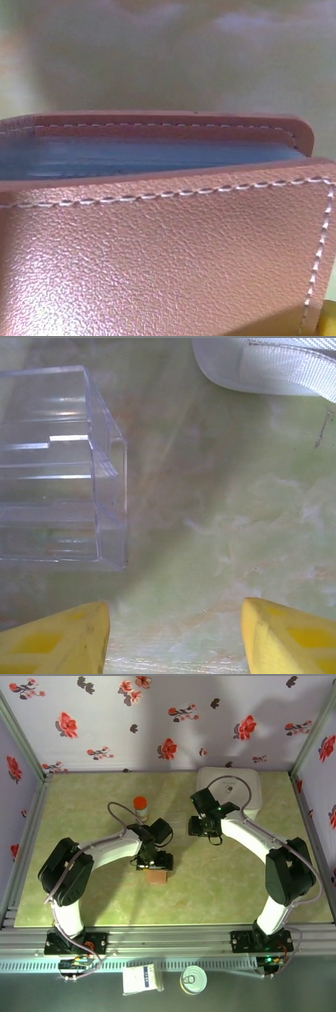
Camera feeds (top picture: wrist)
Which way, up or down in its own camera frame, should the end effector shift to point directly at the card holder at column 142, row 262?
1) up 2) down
1) up
